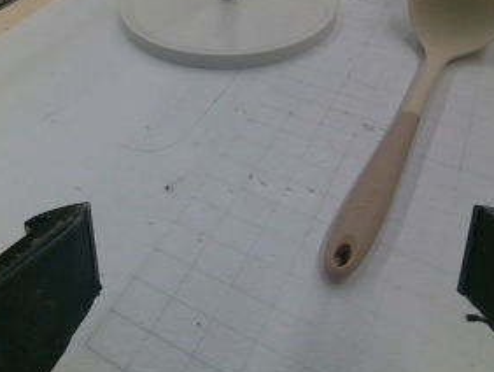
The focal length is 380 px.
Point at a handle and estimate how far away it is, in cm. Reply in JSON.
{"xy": [361, 213], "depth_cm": 20.6}
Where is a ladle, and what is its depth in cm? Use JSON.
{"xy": [463, 18], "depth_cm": 31.5}
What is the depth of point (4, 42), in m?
0.341
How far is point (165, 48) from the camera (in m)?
0.316
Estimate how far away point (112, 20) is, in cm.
36.4
